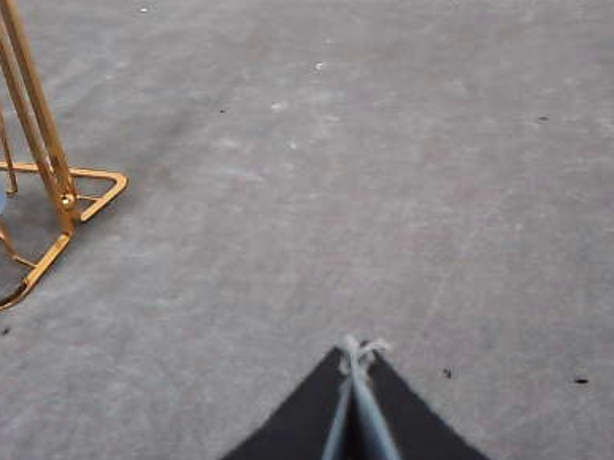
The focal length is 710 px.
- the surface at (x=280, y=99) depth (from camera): 52.8 centimeters
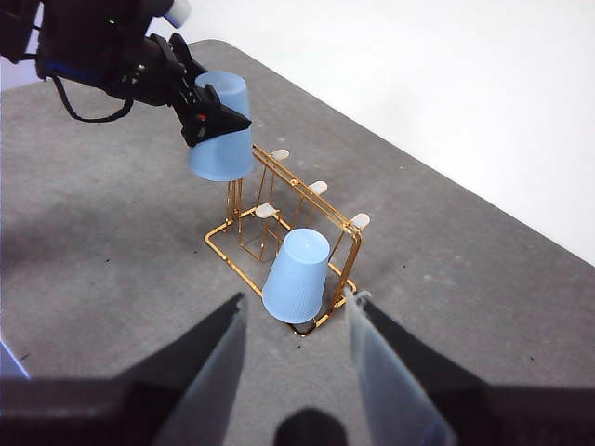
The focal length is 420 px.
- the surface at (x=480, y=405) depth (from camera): 5.9 centimeters
